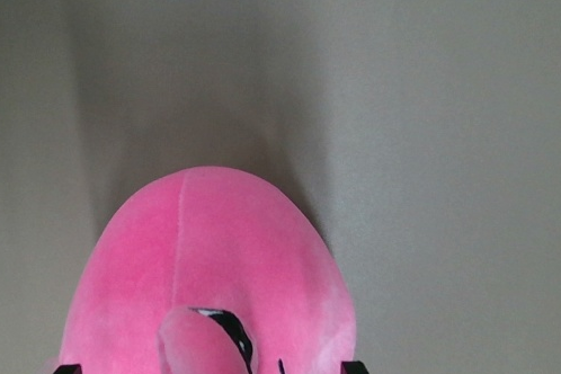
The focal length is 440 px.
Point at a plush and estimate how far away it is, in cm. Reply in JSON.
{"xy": [210, 330], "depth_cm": 14.7}
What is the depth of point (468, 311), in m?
0.30
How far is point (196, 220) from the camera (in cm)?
19.9
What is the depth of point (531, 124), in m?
0.27
